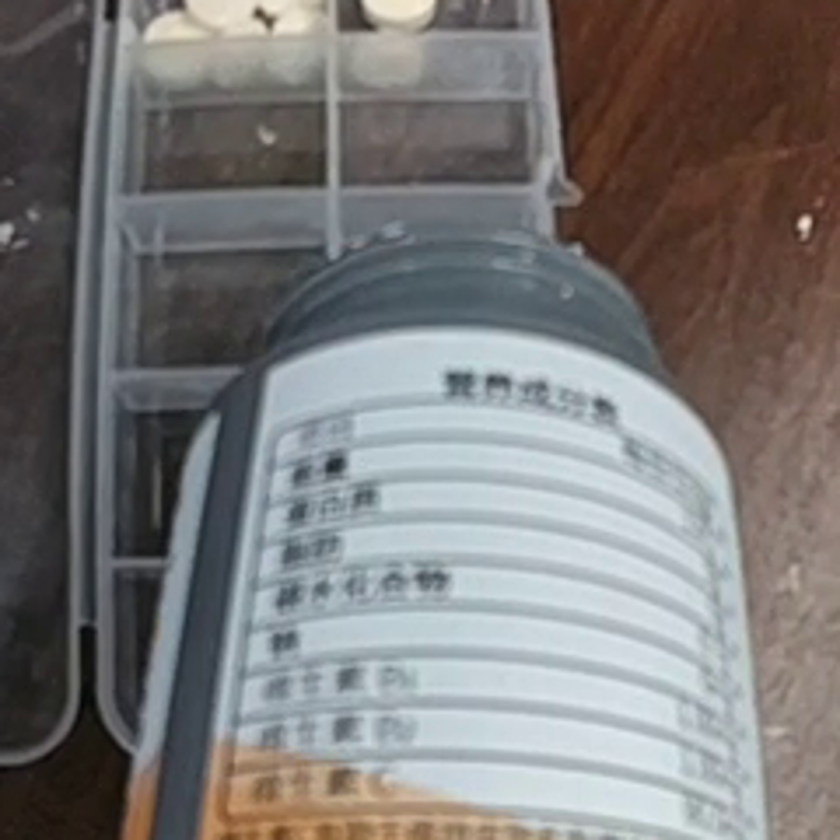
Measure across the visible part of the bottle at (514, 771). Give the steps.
True size: about 4.5 cm
Endpoints: (134, 771), (761, 771)
Apparent size = 761 - 134 = 627 px
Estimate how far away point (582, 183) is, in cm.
17.9
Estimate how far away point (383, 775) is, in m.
0.070
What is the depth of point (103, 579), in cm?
16.1
